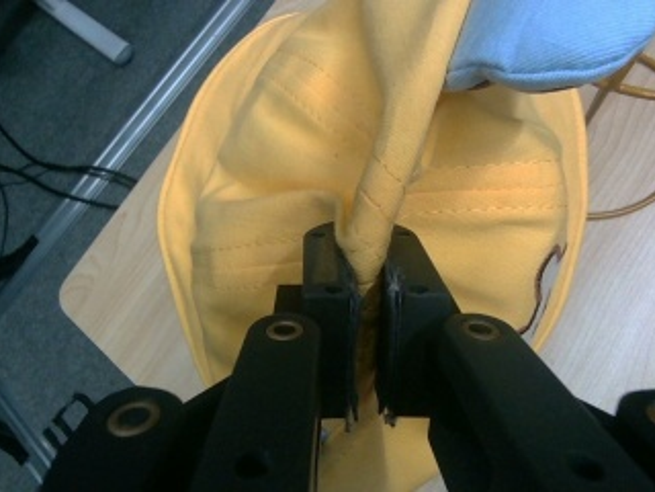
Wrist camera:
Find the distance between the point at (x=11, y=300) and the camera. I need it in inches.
About 48.5 inches.
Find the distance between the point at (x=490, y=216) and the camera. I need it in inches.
About 4.9 inches.
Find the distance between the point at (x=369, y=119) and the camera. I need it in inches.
About 5.2 inches.
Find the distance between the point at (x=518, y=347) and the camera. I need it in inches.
About 2.8 inches.
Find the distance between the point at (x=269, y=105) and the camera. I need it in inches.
About 5.8 inches.
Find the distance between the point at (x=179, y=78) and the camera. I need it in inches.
About 49.2 inches.
